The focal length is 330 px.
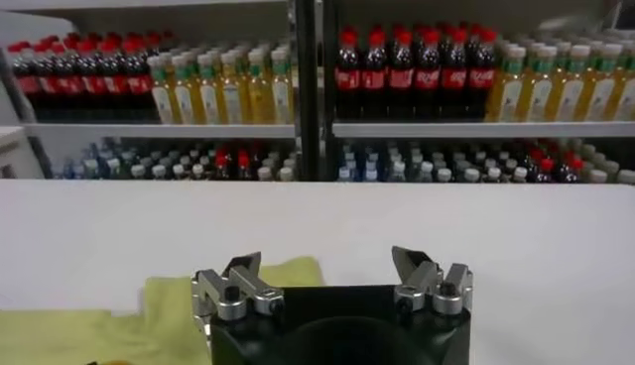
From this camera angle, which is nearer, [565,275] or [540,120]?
[565,275]

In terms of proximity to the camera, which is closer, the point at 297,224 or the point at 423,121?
the point at 297,224

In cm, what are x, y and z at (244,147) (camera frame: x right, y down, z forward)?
(-26.2, -12.6, 111.5)

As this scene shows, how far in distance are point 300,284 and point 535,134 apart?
0.866 metres

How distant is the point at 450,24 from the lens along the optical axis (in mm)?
1064

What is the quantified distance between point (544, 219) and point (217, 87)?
0.856m

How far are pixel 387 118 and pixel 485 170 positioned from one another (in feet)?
1.169

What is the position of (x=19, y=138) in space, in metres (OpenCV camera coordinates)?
(-0.726, -0.110, 0.775)

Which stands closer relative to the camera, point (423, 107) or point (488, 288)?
point (488, 288)

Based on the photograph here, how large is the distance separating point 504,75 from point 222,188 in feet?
2.600

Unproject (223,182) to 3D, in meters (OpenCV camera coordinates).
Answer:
(-0.140, -0.001, 0.467)

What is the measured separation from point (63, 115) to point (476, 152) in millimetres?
1351

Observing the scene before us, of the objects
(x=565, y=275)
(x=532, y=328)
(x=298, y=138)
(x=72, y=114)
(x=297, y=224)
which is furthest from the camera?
(x=72, y=114)

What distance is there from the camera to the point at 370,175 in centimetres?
101.3

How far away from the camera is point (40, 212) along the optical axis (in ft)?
1.340

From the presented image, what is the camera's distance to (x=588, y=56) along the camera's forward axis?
81.8 cm

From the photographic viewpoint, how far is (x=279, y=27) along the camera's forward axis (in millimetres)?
1117

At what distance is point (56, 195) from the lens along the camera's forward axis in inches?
17.63

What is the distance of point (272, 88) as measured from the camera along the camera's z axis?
93.1 cm

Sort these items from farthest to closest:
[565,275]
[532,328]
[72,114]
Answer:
[72,114] > [565,275] > [532,328]

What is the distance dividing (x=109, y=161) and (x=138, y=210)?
0.820 meters

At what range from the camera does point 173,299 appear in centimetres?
27.5

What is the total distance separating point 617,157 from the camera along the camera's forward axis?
3.297ft
